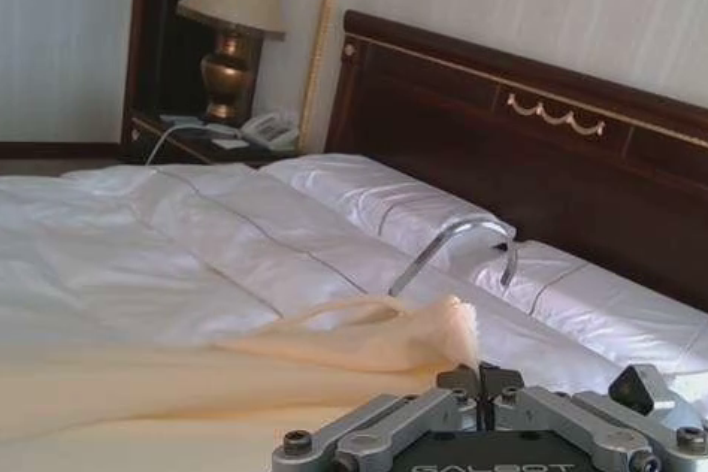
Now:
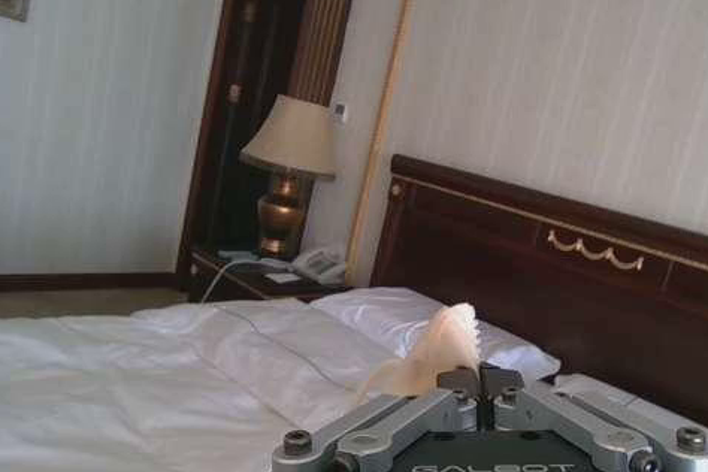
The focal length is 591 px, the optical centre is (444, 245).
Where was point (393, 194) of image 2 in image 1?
[347, 55]
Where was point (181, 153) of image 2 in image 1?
[115, 9]
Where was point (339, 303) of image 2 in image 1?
[290, 169]
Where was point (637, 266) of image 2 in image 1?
[597, 131]
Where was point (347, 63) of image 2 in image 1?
out of view
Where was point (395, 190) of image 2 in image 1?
[348, 50]
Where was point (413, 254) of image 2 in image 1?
[368, 120]
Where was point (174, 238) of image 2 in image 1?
[115, 104]
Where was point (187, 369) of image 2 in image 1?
[122, 229]
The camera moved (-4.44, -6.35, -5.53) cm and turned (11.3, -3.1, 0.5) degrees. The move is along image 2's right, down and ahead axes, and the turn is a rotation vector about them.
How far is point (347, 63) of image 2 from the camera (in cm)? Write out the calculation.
In image 1: out of view, so can't triangulate
Depth by eye ≈ 284.3 cm
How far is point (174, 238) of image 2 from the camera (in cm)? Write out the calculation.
In image 1: (115, 104)
Lens distortion: small
Without the rotation = (115, 104) rotated by (-11.3, 3.1, -0.5) degrees = (163, 228)
Parallax in x = 163 − 174 = -11 px
Pixels from centre = 163 − 444 = -281 px
Depth = (focal length × move right − pixels from centre × move ahead) ÷ parallax = (591 × (-4.44) − (-281) × (-5.53)) ÷ (-11) = (-2624.04 − 1553.93) ÷ (-11) = -4177.97 ÷ (-11) = 379.8 cm
